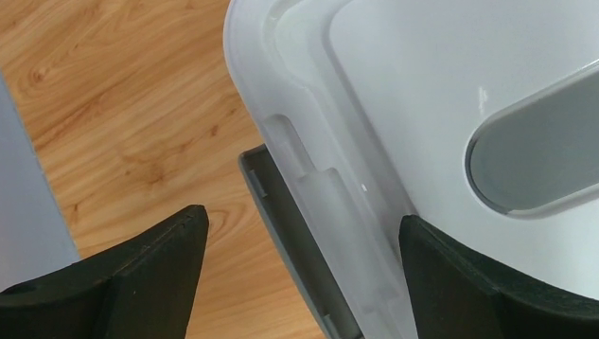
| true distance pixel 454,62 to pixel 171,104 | 25.4 cm. |
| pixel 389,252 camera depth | 14.7 cm. |
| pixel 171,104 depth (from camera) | 33.6 cm. |
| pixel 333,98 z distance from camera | 14.6 cm. |
